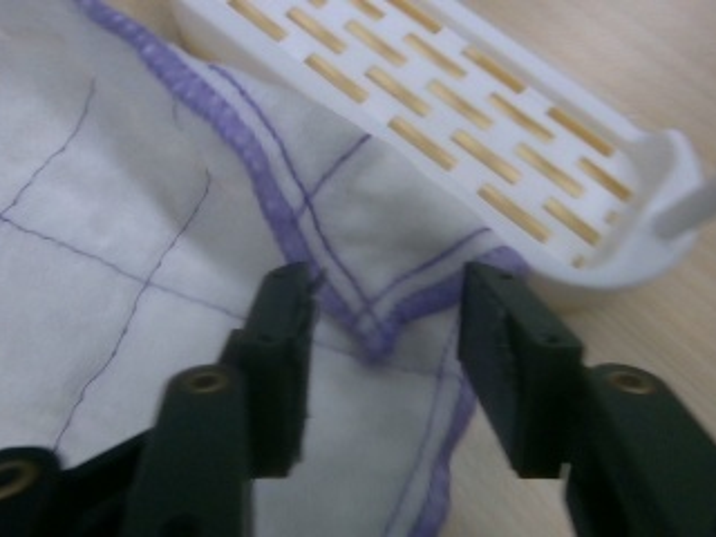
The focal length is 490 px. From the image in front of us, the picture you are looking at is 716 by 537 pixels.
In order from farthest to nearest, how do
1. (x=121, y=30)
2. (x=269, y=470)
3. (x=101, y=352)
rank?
1. (x=121, y=30)
2. (x=101, y=352)
3. (x=269, y=470)

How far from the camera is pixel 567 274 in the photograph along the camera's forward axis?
0.368ft

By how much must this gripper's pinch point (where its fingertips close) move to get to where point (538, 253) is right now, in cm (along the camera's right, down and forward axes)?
(3.7, -1.2, 0.2)

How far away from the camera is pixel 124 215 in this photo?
112 mm

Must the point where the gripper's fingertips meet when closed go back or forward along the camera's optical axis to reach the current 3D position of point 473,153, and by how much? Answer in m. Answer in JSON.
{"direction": "forward", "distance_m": 0.021}

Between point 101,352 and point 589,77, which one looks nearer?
point 101,352

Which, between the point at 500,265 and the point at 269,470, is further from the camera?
the point at 500,265

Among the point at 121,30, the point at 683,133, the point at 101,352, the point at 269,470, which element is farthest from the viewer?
the point at 683,133

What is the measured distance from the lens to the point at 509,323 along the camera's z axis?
0.080m

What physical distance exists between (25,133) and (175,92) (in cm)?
4.1

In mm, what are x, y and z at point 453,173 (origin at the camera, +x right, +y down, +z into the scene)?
(25, -25, 131)

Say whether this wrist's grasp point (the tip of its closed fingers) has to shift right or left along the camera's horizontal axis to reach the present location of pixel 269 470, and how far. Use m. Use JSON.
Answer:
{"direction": "left", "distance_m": 0.019}

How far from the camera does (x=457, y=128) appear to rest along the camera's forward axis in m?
0.136

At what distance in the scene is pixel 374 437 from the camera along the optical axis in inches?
3.81

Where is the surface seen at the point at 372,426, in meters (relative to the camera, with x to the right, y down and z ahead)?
(0.003, 0.032, 0.097)

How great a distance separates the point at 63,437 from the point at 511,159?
125 millimetres

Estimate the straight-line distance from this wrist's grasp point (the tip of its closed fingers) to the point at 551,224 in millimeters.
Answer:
53

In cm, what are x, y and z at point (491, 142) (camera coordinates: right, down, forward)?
(3.7, -3.5, 13.6)

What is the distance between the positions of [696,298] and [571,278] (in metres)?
0.058

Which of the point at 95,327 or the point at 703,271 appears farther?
the point at 703,271

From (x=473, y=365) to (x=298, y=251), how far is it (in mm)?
43

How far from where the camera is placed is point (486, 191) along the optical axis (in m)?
0.130

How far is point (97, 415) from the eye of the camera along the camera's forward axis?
9.4 centimetres

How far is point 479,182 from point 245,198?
62 mm

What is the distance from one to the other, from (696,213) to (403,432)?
0.079m

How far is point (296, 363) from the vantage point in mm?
75

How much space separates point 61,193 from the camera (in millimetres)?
112
